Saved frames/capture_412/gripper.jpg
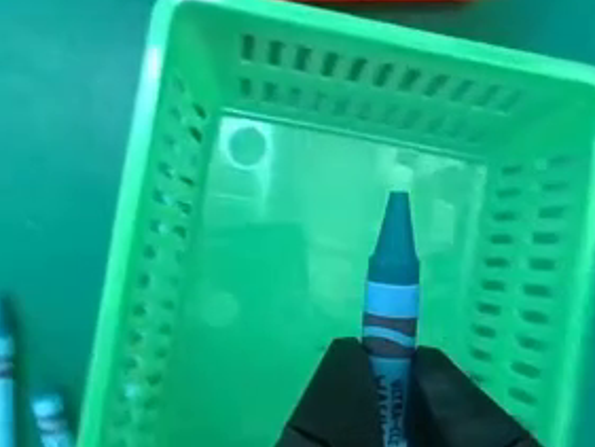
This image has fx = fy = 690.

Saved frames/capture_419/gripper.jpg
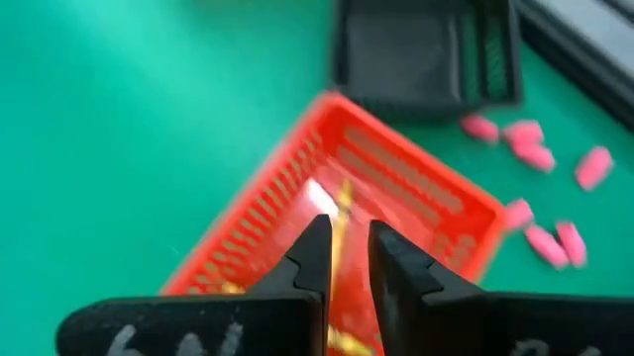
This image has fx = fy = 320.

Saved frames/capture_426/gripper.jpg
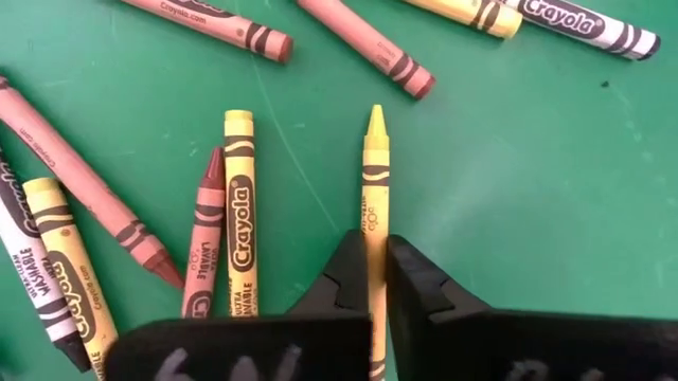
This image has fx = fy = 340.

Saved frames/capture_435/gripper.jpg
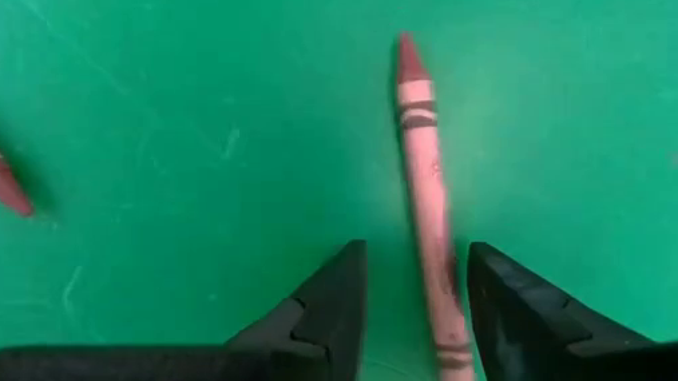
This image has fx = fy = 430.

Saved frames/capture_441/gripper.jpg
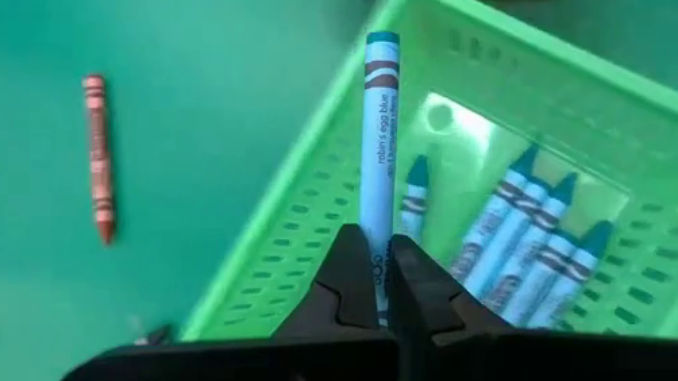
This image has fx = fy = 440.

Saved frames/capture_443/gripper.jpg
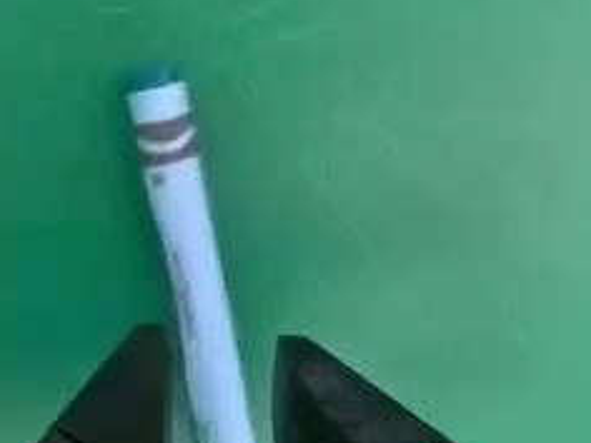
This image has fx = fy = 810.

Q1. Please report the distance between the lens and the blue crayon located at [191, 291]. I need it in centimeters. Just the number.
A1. 12.6

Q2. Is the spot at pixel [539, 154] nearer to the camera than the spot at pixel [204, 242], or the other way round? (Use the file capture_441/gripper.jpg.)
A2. spot at pixel [539, 154]

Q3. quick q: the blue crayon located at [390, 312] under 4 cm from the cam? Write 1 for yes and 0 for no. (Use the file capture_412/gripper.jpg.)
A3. 0

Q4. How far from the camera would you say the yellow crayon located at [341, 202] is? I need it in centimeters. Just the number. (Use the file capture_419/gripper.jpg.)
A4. 21.1

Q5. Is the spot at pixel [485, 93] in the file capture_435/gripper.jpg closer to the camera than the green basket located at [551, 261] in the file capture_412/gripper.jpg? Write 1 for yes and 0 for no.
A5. 1

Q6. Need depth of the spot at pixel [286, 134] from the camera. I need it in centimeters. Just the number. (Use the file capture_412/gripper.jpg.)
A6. 21.1

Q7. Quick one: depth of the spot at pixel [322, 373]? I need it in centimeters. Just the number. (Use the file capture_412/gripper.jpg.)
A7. 9.2

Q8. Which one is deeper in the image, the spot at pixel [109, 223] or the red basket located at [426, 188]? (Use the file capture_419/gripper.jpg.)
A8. spot at pixel [109, 223]

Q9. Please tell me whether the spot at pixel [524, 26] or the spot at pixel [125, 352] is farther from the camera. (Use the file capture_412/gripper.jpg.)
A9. spot at pixel [524, 26]

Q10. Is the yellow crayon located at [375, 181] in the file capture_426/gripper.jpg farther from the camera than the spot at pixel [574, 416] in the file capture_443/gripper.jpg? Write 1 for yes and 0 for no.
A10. 0

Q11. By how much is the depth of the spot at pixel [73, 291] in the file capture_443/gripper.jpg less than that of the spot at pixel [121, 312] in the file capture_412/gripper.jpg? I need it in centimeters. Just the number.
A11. 3.0

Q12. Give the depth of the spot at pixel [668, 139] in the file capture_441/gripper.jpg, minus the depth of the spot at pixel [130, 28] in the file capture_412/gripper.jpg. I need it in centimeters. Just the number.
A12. -9.3

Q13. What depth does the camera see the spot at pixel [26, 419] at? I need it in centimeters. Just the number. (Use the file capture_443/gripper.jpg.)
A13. 12.9

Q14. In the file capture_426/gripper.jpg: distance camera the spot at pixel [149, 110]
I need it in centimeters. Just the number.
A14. 11.0

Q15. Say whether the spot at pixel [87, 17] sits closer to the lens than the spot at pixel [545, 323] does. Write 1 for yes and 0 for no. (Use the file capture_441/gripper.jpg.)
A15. 0

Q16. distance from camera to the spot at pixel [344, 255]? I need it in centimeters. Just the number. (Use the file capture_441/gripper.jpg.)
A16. 9.0

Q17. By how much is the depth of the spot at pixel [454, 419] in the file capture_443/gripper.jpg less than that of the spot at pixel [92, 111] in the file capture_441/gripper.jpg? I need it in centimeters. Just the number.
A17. 8.9

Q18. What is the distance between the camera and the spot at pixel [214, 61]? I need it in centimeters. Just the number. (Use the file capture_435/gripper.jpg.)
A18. 10.6

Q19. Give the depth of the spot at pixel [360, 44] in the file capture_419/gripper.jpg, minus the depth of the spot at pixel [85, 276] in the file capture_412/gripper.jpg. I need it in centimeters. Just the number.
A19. 4.1

